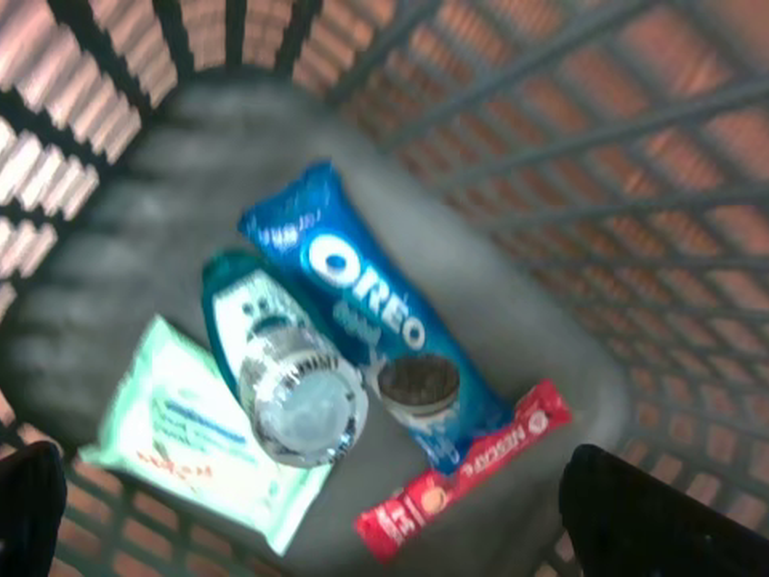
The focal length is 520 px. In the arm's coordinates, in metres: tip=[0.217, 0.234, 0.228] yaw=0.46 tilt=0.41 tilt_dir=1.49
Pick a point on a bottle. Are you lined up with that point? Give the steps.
Bottle: at (293, 382)
Spot straight below the gripper: (273, 406)
Offset right in the image ≈ 0.005 m
Offset up in the image ≈ 0.006 m
Image right, in the arm's axes = (cos(yaw), sin(yaw)) = (cos(0.46), sin(0.46)) = (0.896, 0.444)
Image up, in the arm's axes = (-sin(yaw), cos(yaw)) = (-0.444, 0.896)
Move = offset right · image right + offset up · image up = 0.005 · (0.896, 0.444) + 0.006 · (-0.444, 0.896) = (0.002, 0.008) m
Goal = tip + move = (0.217, 0.234) + (0.002, 0.008) = (0.219, 0.242) m
Distance to move = √(0.002² + 0.008²) = 0.008 m
Lined up (within 0.02 m)? 0.008 < 0.02, so yes
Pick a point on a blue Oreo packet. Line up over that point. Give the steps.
Blue Oreo packet: at (303, 226)
Spot straight below the gripper: (273, 406)
Offset right in the image ≈ 0.038 m
Offset up in the image ≈ 0.047 m
Image right, in the arm's axes = (cos(yaw), sin(yaw)) = (cos(0.46), sin(0.46)) = (0.896, 0.444)
Image up, in the arm's axes = (-sin(yaw), cos(yaw)) = (-0.444, 0.896)
Move = offset right · image right + offset up · image up = 0.038 · (0.896, 0.444) + 0.047 · (-0.444, 0.896) = (0.013, 0.059) m
Goal = tip + move = (0.217, 0.234) + (0.013, 0.059) = (0.230, 0.293) m
Distance to move = √(0.013² + 0.059²) = 0.060 m
Lined up to begin with (within 0.02 m)? 0.060 ≥ 0.02, so no
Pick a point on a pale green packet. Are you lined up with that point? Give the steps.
Pale green packet: at (175, 433)
Spot straight below the gripper: (273, 406)
Offset right in the image ≈ -0.029 m
Offset up in the image ≈ -0.061 m
Image right, in the arm's axes = (cos(yaw), sin(yaw)) = (cos(0.46), sin(0.46)) = (0.896, 0.444)
Image up, in the arm's axes = (-sin(yaw), cos(yaw)) = (-0.444, 0.896)
Move = offset right · image right + offset up · image up = -0.029 · (0.896, 0.444) + (-0.061) · (-0.444, 0.896) = (0.001, -0.068) m
Goal = tip + move = (0.217, 0.234) + (0.001, -0.068) = (0.218, 0.166) m
Distance to move = √(0.001² + (-0.068)²) = 0.068 m
Lined up (within 0.02 m)? 0.068 ≥ 0.02, so no
